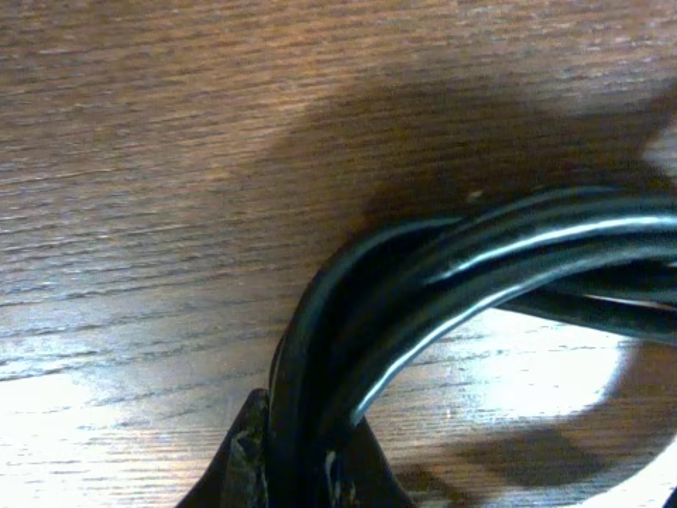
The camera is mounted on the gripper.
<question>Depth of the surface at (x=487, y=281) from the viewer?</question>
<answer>The camera is 7.6 cm from the surface at (x=487, y=281).</answer>
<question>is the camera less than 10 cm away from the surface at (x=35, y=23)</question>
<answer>yes</answer>
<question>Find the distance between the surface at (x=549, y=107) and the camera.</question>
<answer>Roughly 8.4 cm.</answer>
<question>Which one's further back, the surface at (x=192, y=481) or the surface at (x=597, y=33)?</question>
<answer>That would be the surface at (x=192, y=481).</answer>
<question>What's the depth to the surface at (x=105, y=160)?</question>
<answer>Roughly 8.2 cm from the viewpoint.</answer>
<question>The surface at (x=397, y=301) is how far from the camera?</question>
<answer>The camera is 7.9 cm from the surface at (x=397, y=301).</answer>
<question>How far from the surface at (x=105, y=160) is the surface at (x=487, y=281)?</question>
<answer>They're about 7.1 cm apart.</answer>
